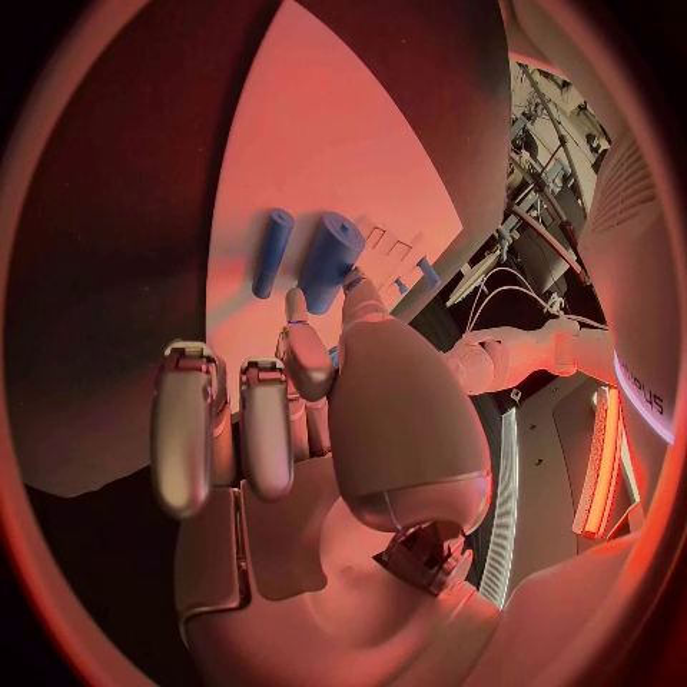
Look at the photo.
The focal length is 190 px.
What distance is the point at (x=308, y=234) from the camera at? No need to be exact.
13 cm
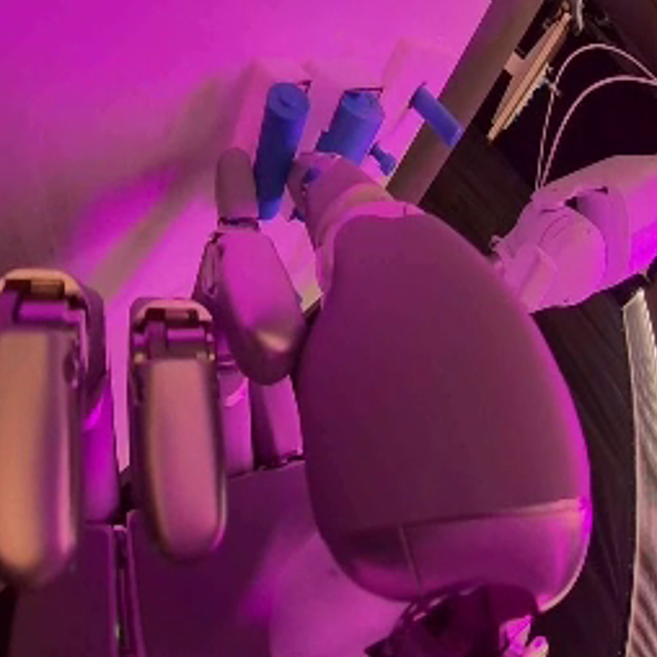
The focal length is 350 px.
What distance is the point at (x=76, y=146) from the camera at? No need to be exact.
7 cm
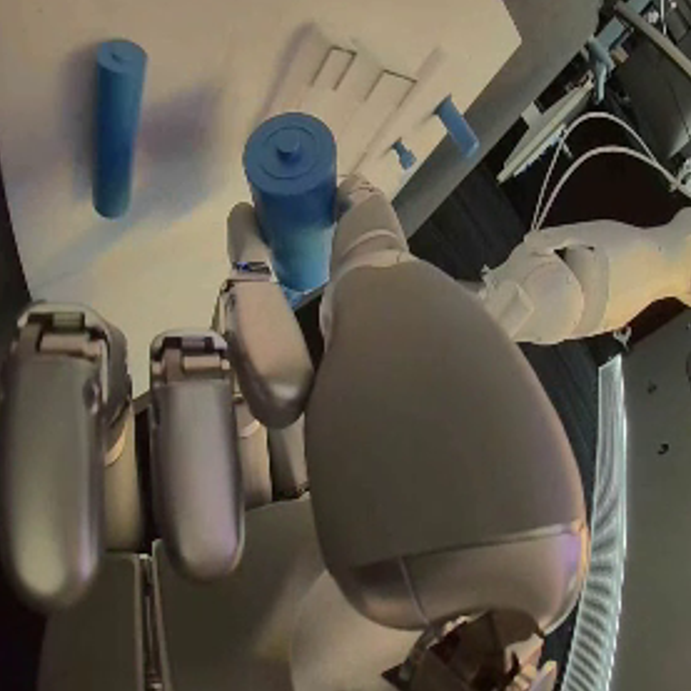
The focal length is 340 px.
What distance is the point at (x=140, y=155) from the camera at? No need to be exact.
10 cm
